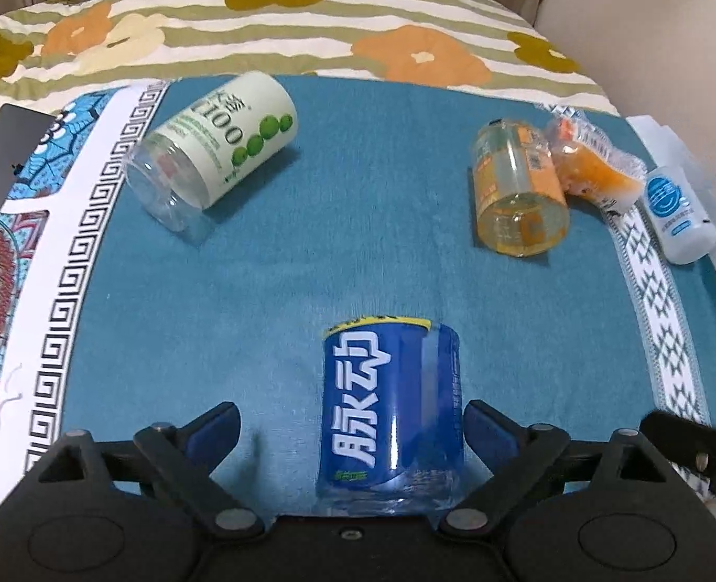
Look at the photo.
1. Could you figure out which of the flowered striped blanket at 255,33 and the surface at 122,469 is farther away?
The flowered striped blanket at 255,33
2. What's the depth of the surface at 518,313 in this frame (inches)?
About 9.2 in
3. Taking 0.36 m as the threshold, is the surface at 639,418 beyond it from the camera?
No
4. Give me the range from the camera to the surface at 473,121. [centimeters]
About 32.2 cm
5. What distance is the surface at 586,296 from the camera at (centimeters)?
About 24.7 cm
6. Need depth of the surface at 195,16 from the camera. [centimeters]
About 71.2 cm
